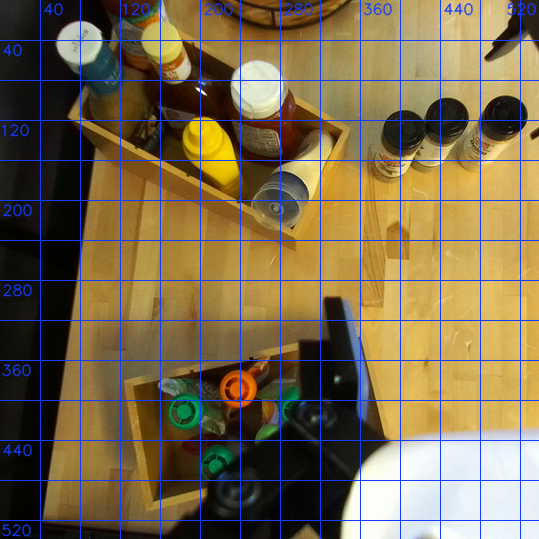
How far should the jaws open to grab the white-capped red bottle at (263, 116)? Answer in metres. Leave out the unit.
0.068

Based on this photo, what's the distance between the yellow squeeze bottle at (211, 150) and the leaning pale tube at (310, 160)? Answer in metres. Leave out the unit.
0.111

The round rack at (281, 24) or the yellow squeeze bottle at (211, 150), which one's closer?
yellow squeeze bottle

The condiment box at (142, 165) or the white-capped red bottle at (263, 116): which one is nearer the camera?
white-capped red bottle

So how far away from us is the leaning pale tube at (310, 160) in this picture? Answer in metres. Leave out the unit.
0.568

